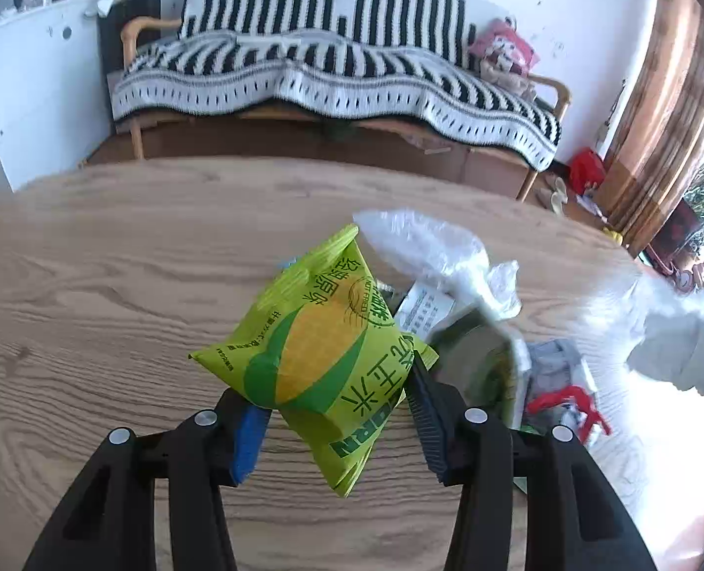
[request] What is the distance between the camera and the spot at <133, 486>? I need it in inches.
[reply] 1.9in
[request] How far is the striped-blanket sofa located at <337, 76> from where the picture was taken? I need it in inches.
[reply] 29.4in
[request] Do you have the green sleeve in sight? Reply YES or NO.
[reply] NO
[request] Camera-to-spot at <505, 258> range? I need it in inches.
[reply] 12.1in
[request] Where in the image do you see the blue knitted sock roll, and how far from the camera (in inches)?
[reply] not visible
[request] Who is nearer to the camera, the spot at <340, 150> or the crumpled white plastic bag located at <436, 255>?
[reply] the crumpled white plastic bag located at <436, 255>
[request] Find a wooden table and give the pixel.
[reply] <89, 309>
